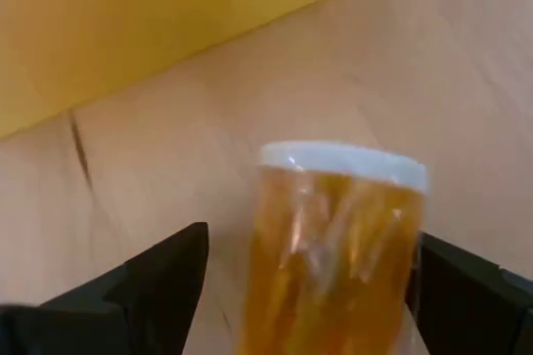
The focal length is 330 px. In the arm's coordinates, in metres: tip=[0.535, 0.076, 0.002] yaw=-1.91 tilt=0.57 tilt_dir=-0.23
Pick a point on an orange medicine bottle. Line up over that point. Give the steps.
Orange medicine bottle: pixel (337, 235)
Where the gripper would land: (301, 241)
Offset right in the image ≈ 0.009 m
Offset up in the image ≈ 0.000 m
Image right, in the arm's axes = (cos(yaw), sin(yaw)) = (cos(-1.91), sin(-1.91)) = (-0.333, -0.943)
Image up, in the arm's axes = (-sin(yaw), cos(yaw)) = (0.943, -0.333)
Move = offset right * image right + offset up * image up = 0.009 * (-0.333, -0.943) + 0.000 * (0.943, -0.333) = (-0.003, -0.008) m
Target = tip + move = (0.535, 0.076) + (-0.003, -0.008) = (0.532, 0.068) m
Length of the move = sqrt((-0.003)^2 + (-0.008)^2) = 0.009 m
Lined up before moving (within 0.02 m)? 0.009 < 0.02, so yes
